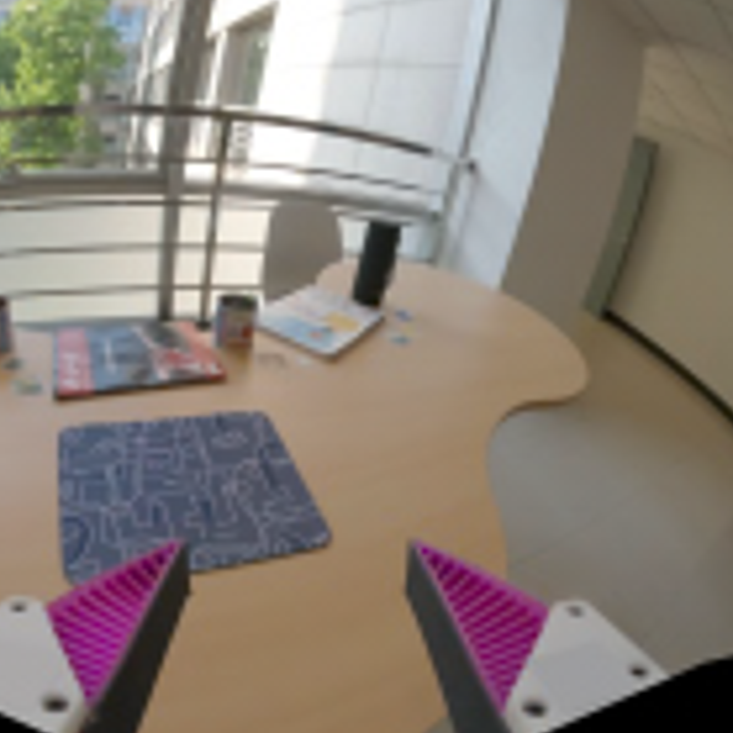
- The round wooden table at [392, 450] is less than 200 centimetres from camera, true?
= yes
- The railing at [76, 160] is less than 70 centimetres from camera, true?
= no
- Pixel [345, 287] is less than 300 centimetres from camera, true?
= yes
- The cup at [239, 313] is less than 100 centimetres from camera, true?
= yes
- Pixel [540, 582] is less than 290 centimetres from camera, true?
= yes
